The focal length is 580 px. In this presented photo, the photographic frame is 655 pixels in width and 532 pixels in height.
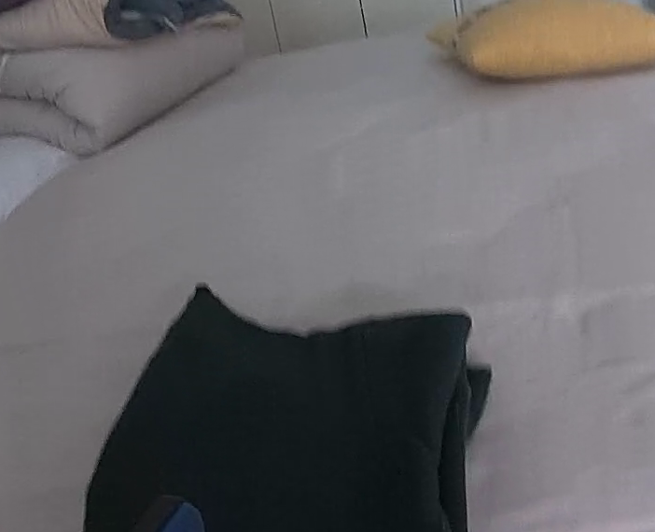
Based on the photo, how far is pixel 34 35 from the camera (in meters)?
1.170

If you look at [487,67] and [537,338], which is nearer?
[537,338]

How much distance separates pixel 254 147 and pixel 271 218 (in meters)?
0.293

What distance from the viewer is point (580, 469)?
272mm

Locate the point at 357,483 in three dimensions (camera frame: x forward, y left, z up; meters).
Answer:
(0.268, -0.013, -0.106)

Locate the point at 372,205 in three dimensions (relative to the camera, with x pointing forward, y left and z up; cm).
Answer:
(61.6, -4.8, 6.5)

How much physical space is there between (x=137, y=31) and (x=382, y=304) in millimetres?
1077

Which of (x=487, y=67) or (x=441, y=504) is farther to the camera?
(x=487, y=67)

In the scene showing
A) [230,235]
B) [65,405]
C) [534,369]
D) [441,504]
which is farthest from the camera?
[230,235]

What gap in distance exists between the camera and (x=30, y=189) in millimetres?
1152

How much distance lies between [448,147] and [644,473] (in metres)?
0.528

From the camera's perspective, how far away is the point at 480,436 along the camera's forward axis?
31.6cm

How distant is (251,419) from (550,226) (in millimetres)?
323

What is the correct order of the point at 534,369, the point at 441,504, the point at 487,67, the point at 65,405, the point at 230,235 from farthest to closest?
the point at 487,67 → the point at 230,235 → the point at 65,405 → the point at 534,369 → the point at 441,504

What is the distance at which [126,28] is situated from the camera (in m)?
1.195

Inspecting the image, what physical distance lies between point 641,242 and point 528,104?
0.440 metres

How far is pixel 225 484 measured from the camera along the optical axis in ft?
0.947

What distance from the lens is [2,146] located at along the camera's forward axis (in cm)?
127.2

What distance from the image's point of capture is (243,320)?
435 millimetres

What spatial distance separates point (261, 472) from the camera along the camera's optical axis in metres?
0.290

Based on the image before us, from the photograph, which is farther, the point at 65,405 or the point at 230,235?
the point at 230,235

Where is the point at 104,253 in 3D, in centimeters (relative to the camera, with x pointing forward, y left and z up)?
(70.6, 29.0, 2.1)

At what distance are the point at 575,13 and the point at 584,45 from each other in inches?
3.57
